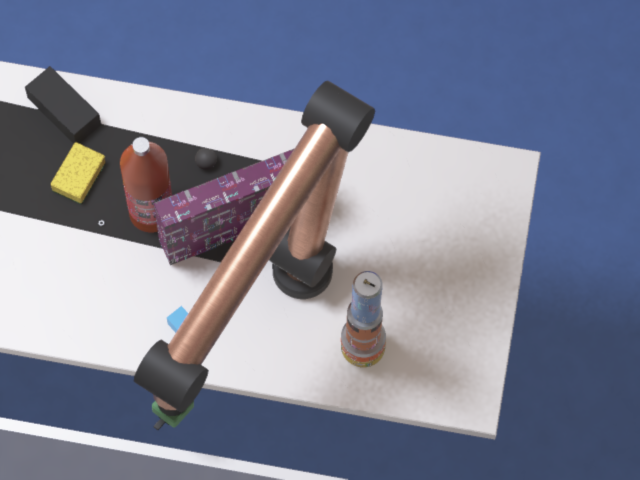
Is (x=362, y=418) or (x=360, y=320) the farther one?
(x=362, y=418)

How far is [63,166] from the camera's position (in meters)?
4.229

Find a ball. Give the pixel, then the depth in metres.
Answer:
[205,158], 4.232 metres

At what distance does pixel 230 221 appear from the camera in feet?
13.510

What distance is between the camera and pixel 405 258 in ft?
13.779

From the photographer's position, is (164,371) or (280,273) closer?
(164,371)

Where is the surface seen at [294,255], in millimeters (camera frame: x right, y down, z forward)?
(-48, 29, 4058)

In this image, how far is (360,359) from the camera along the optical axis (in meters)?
4.064

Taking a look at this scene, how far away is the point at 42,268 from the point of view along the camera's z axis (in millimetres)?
4185

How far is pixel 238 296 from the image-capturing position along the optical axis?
12.210 feet

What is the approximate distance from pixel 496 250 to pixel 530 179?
16.8 centimetres

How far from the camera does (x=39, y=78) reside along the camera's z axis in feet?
14.047

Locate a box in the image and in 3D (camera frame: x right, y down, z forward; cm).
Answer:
(213, 209), at (-19.9, -5.7, 403.2)

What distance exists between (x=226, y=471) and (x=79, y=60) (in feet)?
5.930

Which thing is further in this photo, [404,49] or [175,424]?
[404,49]

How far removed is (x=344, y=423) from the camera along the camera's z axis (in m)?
4.984

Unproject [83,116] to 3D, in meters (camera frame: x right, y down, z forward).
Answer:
(-0.465, -0.243, 4.251)

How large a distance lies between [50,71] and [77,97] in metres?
0.080

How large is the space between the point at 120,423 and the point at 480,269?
116.1 centimetres
